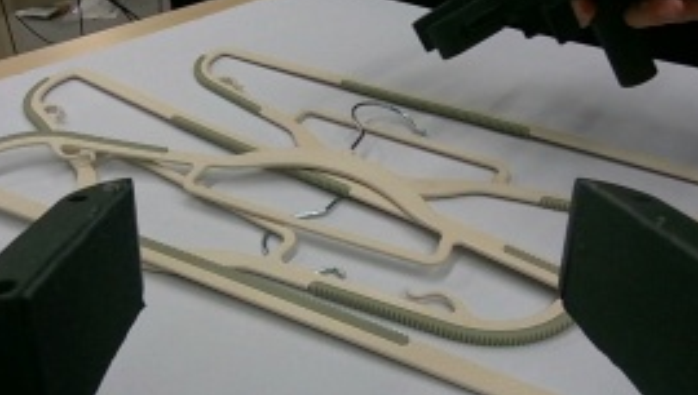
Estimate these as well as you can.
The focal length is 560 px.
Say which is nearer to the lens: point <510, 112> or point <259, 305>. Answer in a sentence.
Between point <259, 305> and point <510, 112>, the nearer to the camera turns out to be point <259, 305>.
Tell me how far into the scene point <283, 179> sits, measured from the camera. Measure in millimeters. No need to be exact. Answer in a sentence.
Seen from the camera, point <283, 179> lies at a depth of 345 mm.
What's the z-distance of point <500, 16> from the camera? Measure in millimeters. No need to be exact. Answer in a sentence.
Point <500, 16> is at a depth of 336 mm.
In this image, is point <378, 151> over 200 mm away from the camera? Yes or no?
Yes.
